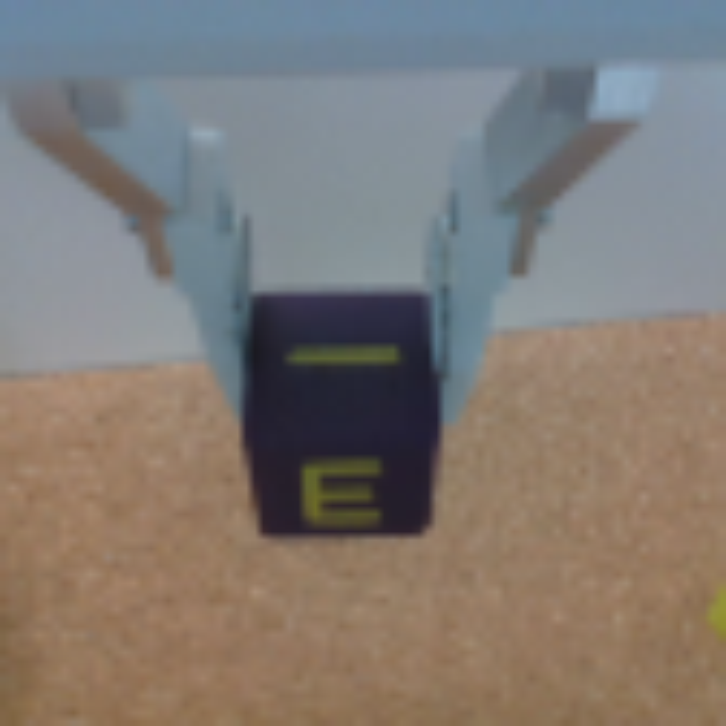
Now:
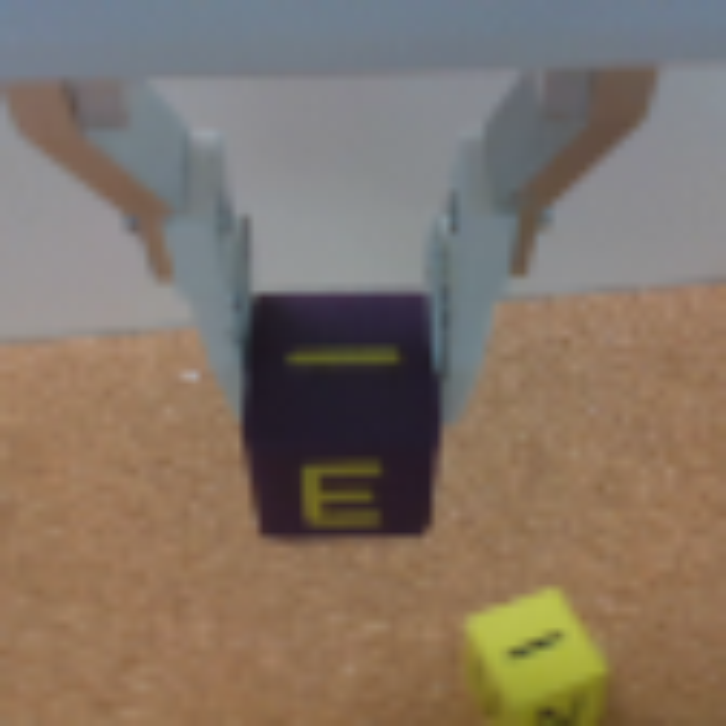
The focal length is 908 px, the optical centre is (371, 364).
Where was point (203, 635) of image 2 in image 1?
[498, 601]
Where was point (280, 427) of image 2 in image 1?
moved
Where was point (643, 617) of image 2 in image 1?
out of view
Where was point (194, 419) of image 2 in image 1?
hidden
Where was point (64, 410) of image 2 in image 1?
hidden
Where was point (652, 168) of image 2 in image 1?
out of view
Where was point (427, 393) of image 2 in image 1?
moved
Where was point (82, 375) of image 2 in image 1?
hidden
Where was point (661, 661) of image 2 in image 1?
out of view
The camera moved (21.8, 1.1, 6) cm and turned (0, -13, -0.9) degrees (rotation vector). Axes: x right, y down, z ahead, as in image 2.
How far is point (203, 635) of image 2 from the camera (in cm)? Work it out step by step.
In image 1: (498, 601)
Lens distortion: small
With the camera's turn undone = (498, 601) rotated by (0, 13, 0.9) degrees = (715, 619)
Shift in x = 715 - 203 = 512 px
Pixels from centre = 715 - 371 = 344 px
Depth = (focal length * move right - pixels from centre * move ahead) / shift = (908 * 21.8 - 344 * 6) / 512 = (19794.4 - 2064) / 512 = 17730.4 / 512 = 34.6 cm
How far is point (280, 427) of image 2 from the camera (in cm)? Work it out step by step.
In image 1: it moved, so can't triangulate
Estimated depth ~ 17.0 cm
